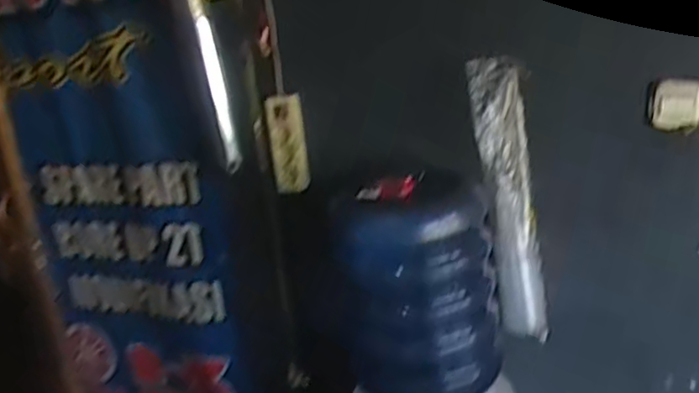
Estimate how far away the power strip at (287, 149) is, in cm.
124.4
